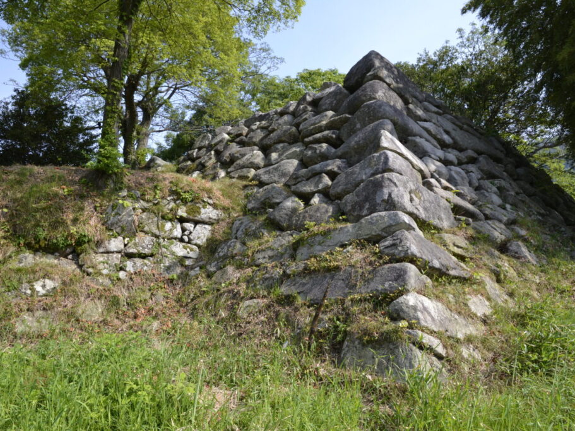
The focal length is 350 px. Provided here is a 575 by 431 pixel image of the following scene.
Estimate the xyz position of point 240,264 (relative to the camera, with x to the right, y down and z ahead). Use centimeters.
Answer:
(-78, 83, 588)

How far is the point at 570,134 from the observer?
26.4ft

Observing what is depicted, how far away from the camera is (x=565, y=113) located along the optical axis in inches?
306

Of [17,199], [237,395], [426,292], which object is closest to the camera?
[237,395]

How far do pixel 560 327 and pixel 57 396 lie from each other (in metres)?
4.96

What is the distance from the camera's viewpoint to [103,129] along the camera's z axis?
7107 millimetres

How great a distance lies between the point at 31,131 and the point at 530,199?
14876mm

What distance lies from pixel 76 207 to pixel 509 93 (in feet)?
41.2

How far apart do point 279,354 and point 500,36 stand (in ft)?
32.7

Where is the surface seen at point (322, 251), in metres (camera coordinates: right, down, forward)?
(0.52, 0.53, 5.12)

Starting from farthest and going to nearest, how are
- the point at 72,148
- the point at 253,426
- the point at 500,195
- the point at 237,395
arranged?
the point at 72,148, the point at 500,195, the point at 237,395, the point at 253,426

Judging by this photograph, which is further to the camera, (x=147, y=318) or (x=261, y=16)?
(x=261, y=16)

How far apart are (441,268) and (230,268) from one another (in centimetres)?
328

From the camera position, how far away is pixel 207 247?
688cm

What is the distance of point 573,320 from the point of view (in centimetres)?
425

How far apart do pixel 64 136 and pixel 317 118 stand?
9.51 meters

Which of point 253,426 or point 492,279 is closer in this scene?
point 253,426

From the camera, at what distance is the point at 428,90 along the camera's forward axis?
13174 millimetres

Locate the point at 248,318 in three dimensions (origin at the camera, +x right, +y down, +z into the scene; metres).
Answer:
(-0.51, 1.36, 4.61)

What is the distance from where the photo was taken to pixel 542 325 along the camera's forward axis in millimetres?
4023

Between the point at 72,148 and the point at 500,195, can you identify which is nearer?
the point at 500,195

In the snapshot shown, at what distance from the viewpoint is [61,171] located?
7.41 meters

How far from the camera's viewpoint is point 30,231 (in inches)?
233
